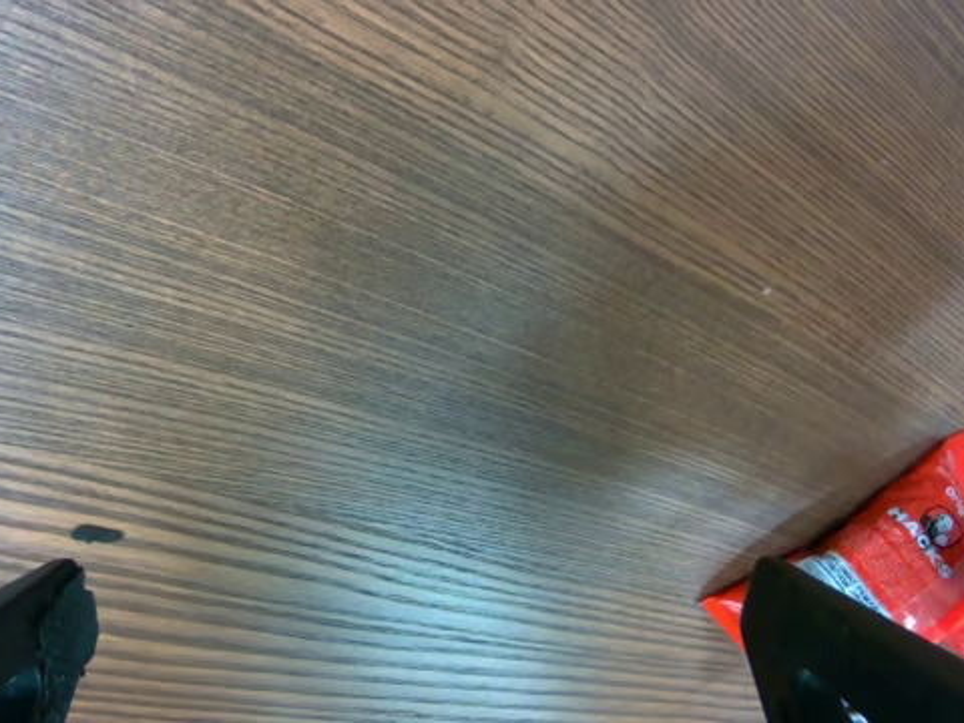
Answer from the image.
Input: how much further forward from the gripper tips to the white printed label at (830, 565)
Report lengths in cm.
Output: 14.8 centimetres.
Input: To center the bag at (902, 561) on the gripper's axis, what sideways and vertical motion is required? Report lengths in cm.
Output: 21.5 centimetres to the right; 13.3 centimetres down.
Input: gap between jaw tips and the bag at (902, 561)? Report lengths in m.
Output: 0.293 metres.
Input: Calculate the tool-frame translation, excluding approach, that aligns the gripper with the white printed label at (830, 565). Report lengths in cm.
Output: 18.4 centimetres to the right; 13.5 centimetres down.
